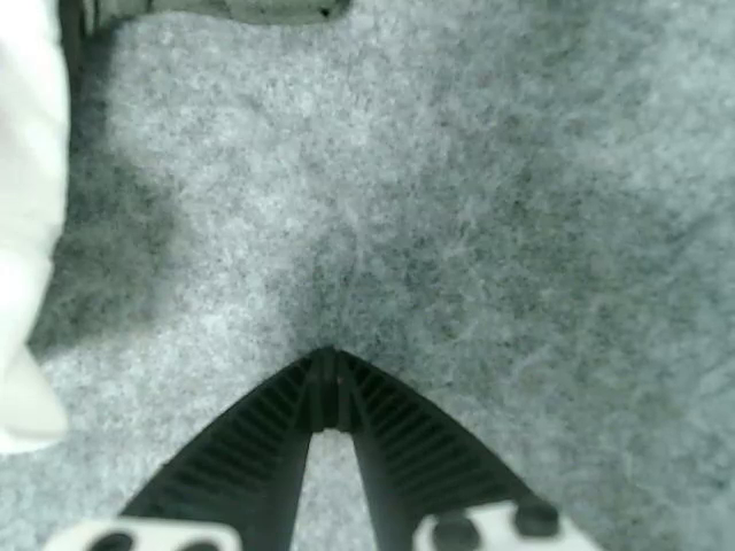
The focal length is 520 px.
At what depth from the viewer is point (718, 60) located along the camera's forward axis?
0.107 metres

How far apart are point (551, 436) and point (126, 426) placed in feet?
0.324

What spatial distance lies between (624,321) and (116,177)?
11.5cm

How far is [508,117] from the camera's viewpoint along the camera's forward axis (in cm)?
10.8

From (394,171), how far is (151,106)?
0.051 meters

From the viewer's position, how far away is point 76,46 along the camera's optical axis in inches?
3.86

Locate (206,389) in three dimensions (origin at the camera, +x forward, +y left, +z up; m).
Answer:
(0.118, 0.036, -0.026)

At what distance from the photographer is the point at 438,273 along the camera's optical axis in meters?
0.114

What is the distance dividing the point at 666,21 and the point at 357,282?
0.272 feet

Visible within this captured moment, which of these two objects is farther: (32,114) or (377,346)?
(377,346)

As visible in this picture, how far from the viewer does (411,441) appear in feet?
0.298

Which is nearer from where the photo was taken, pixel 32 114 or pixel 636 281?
pixel 32 114

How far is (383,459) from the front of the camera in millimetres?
88

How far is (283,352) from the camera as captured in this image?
0.117 metres

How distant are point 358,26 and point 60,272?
81mm

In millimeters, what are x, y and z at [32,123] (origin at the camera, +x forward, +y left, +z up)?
(92, 59, 27)

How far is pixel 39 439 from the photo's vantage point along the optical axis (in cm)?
8.4

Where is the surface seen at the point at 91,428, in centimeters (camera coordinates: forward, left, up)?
(11.9, 6.3, -3.5)

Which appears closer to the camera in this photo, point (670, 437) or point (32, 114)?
point (32, 114)

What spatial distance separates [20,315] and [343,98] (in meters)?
0.070

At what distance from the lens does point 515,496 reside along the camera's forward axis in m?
0.078
